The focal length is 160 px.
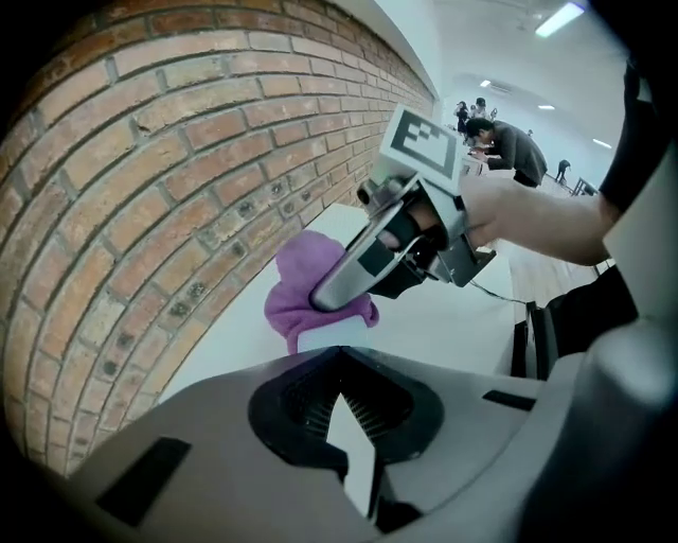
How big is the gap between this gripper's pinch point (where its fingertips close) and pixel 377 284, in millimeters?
80

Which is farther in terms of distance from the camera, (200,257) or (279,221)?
(279,221)

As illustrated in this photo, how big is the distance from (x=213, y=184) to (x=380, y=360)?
0.360m

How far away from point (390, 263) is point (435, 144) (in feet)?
0.330

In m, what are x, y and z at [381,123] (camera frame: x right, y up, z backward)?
(0.244, 0.809, -0.682)

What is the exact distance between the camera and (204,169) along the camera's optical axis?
8.10 inches

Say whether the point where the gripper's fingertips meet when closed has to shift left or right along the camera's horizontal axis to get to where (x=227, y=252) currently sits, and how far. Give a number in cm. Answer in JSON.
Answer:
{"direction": "left", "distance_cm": 24.7}

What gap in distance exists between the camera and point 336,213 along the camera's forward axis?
535 mm

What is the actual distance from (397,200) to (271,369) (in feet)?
0.437

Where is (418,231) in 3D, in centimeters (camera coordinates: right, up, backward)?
(6.5, 3.1, -11.8)

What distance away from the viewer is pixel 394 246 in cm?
12.0

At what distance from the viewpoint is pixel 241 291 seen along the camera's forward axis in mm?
367

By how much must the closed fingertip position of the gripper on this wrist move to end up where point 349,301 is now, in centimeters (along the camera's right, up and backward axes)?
(0.2, 2.7, -2.2)

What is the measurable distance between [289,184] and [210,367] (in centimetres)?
47.9

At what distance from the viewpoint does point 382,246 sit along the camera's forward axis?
114 millimetres

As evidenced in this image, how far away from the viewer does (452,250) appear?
0.123m

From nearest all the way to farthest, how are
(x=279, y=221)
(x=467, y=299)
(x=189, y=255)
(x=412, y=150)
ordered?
(x=412, y=150), (x=189, y=255), (x=467, y=299), (x=279, y=221)

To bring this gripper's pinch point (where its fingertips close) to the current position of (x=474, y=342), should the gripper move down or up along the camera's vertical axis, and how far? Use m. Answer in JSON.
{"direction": "down", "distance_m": 0.093}

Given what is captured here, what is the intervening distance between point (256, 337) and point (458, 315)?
431mm

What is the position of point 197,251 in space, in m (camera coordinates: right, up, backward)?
(-0.268, 0.036, -0.250)

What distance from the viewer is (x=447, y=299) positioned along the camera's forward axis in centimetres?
31.5

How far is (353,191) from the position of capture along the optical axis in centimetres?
68.5

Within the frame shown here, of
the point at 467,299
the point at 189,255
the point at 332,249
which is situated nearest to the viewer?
the point at 332,249

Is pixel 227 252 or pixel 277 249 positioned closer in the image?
pixel 227 252

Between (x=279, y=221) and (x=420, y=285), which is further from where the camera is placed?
(x=279, y=221)

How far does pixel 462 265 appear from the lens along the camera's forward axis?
12.6cm
